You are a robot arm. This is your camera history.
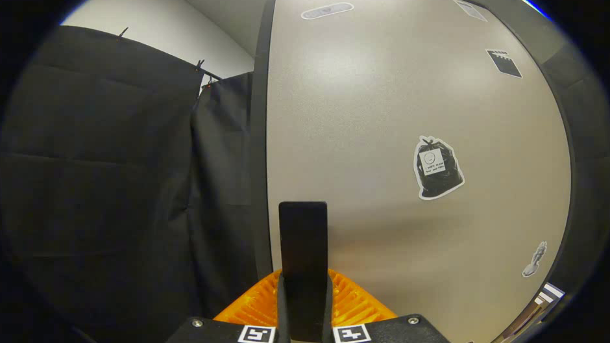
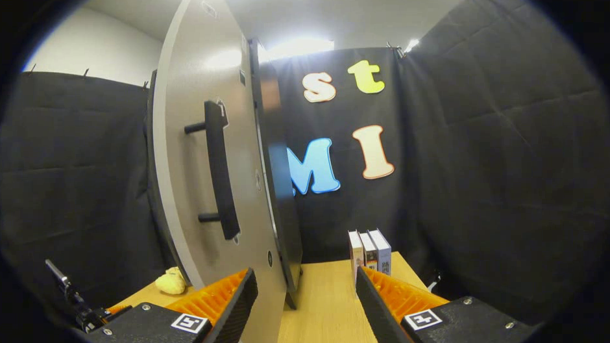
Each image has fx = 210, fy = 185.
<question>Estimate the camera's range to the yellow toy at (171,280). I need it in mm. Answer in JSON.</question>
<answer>{"result_mm": 622}</answer>
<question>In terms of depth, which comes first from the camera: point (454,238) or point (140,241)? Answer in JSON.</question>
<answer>{"result": "point (454,238)"}</answer>
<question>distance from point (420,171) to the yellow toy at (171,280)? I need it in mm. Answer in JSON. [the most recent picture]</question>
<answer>{"result_mm": 1250}</answer>
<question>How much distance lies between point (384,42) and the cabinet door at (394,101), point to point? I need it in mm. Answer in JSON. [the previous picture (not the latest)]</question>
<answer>{"result_mm": 77}</answer>
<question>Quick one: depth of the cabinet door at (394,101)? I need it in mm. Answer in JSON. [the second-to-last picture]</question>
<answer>{"result_mm": 140}</answer>
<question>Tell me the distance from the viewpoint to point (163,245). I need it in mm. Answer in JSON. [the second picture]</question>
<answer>{"result_mm": 921}</answer>
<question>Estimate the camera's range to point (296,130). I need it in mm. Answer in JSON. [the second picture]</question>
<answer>{"result_mm": 1016}</answer>
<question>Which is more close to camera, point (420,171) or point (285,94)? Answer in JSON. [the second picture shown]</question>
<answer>{"result": "point (420,171)"}</answer>
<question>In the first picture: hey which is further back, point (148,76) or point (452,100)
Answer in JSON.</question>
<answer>{"result": "point (148,76)"}</answer>
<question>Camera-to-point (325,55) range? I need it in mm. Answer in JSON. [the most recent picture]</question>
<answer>{"result_mm": 1042}</answer>
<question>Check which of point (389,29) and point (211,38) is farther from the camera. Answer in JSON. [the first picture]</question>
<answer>{"result": "point (211,38)"}</answer>
